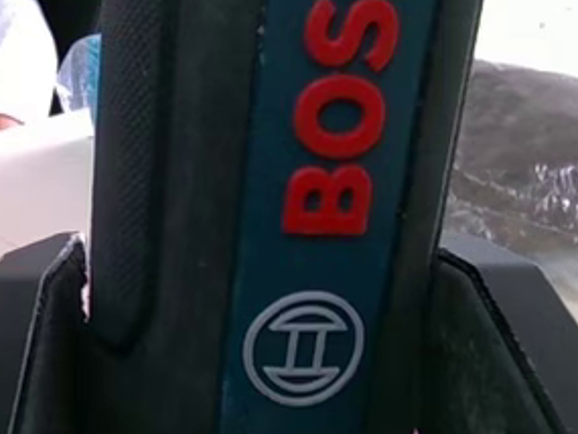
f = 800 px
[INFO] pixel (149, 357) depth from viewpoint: 74mm
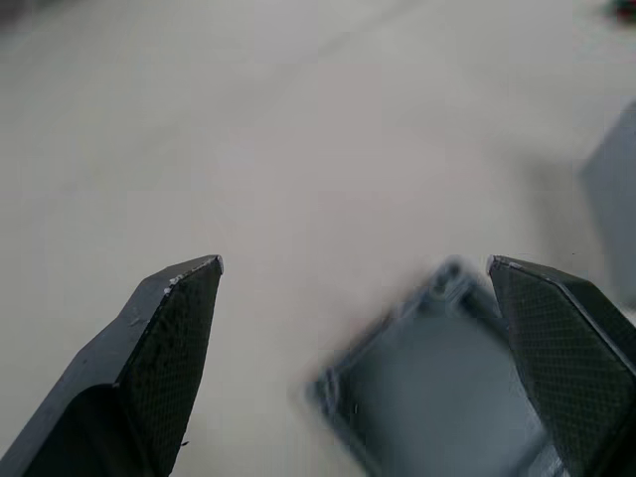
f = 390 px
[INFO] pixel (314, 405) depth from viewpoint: 145mm
